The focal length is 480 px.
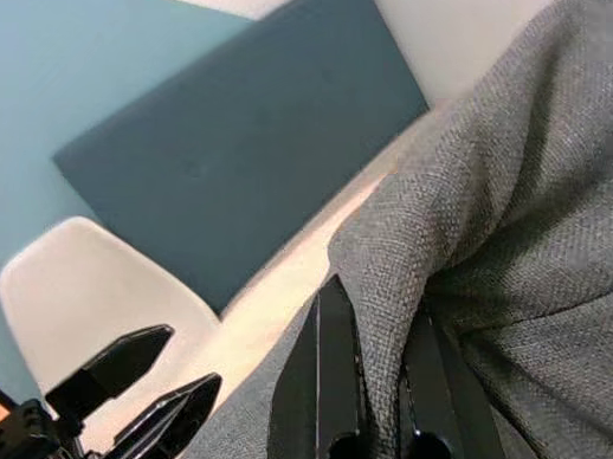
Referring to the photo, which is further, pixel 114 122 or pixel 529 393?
pixel 114 122

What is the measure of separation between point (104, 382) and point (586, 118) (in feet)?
0.922

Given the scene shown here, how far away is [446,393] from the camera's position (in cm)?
7.0

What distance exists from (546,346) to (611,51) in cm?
6.0

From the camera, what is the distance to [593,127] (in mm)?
88

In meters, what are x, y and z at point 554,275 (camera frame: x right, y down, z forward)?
(0.048, 0.009, 0.090)

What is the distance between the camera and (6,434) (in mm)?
233

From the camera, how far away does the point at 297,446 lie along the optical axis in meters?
0.063

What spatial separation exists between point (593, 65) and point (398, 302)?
6.3 cm

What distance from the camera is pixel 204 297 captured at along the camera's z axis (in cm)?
102.1

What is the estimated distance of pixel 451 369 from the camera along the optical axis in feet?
0.241

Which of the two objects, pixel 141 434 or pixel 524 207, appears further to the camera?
pixel 141 434

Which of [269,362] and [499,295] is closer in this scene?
[499,295]

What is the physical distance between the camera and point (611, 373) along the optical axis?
0.087 metres

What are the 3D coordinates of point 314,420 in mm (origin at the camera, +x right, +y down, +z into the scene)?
(1, 26, 65)

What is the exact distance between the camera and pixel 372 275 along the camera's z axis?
0.079 metres

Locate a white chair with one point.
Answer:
[72,289]
